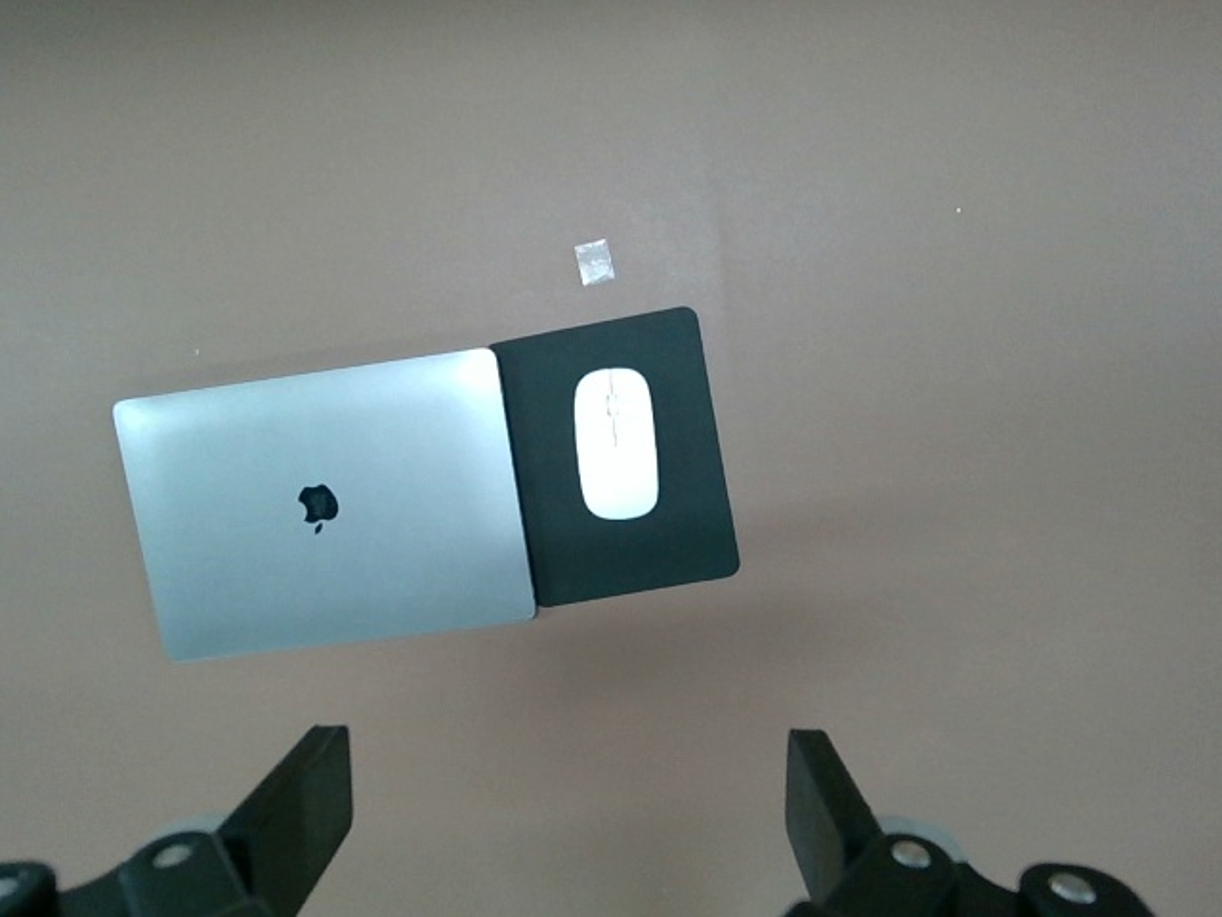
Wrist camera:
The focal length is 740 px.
I'm wondering whether the white mouse is less wide than 0.9 inches. (yes/no) Answer: No.
What is the longest measurement of the white mouse? (Unit: inches) Digits only. Answer: 4.4
How far away from the viewer does the white mouse sit? (Unit: inches) Digits only. Answer: 21.9
Checking: how far is the white mouse at (619,444) from the shut silver laptop at (327,509)? (Unit: inches) Digits only. Answer: 8.9
